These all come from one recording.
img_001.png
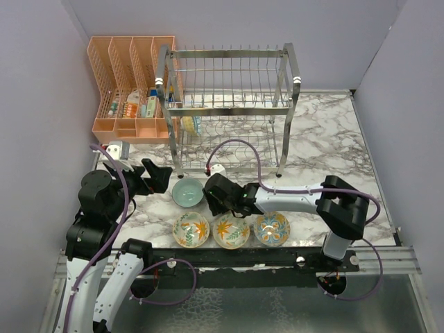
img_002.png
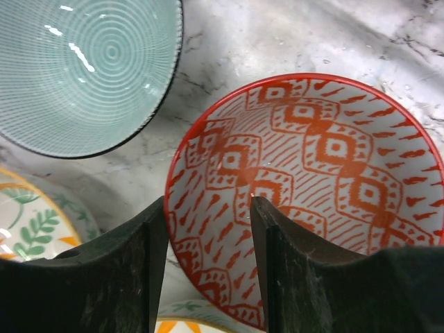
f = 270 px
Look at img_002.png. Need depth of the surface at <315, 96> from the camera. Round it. 11 cm
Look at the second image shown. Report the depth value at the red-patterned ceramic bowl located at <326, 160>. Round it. 14 cm
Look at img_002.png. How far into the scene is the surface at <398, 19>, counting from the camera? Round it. 14 cm
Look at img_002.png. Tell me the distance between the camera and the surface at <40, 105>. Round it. 15 cm
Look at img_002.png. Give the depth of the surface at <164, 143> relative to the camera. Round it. 18 cm
